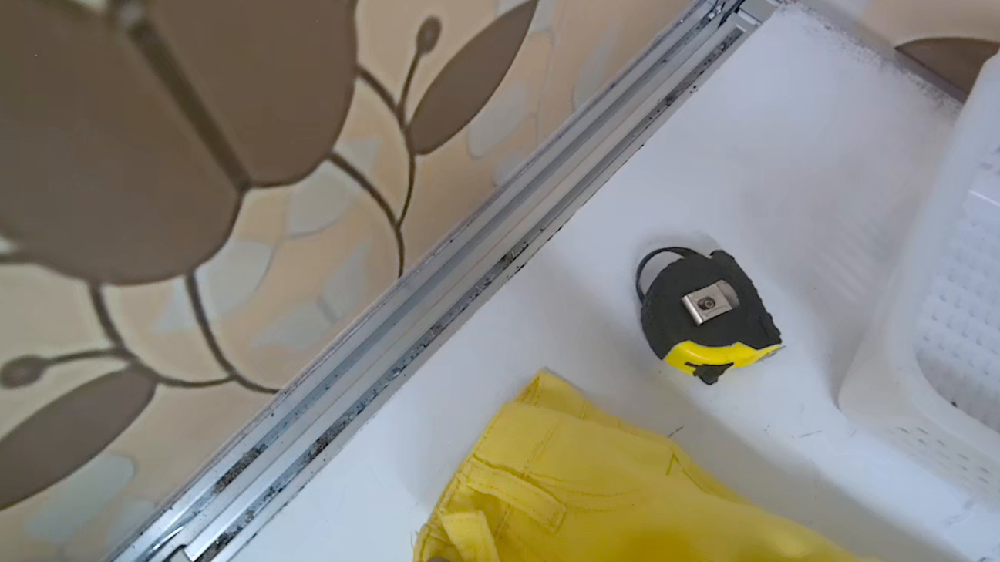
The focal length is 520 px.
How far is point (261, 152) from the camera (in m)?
0.229
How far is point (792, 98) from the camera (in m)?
0.398
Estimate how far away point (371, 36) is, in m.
0.231
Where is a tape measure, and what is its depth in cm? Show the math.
Pixel: (707, 322)
Opposite edges: (645, 336), (751, 282)
Size in pixels = √((751 − 645)² + (336 − 282)²) = 119 px
Real size ≈ 7.1 cm
Distance = focal length × real size / size in pixels = 520 × 7.1 / 119 = 31.0 cm
